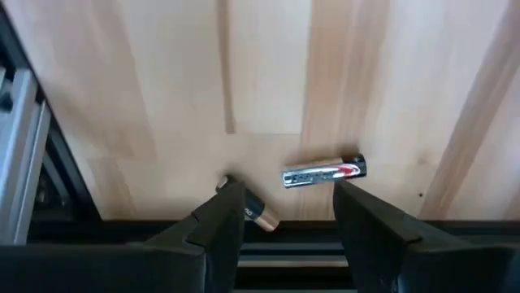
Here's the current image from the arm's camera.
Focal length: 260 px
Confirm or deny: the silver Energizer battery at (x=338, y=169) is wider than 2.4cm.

no

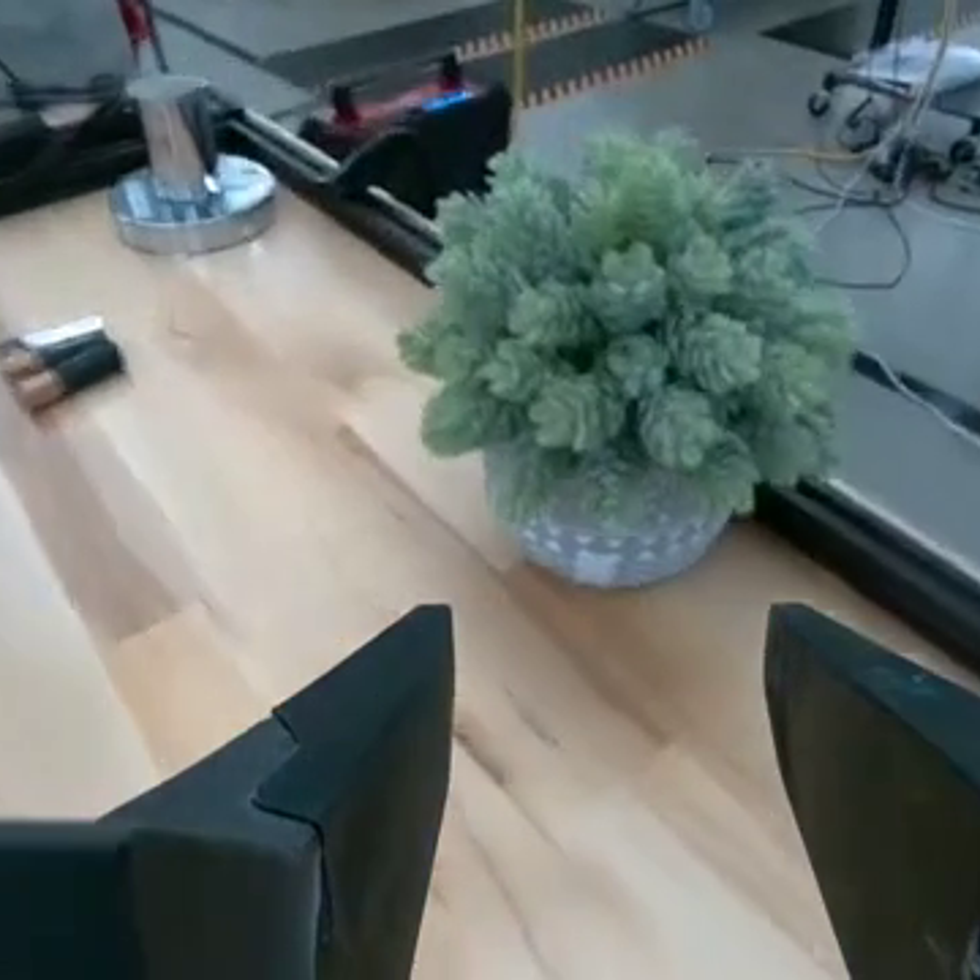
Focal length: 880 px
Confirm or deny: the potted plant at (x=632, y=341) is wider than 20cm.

no

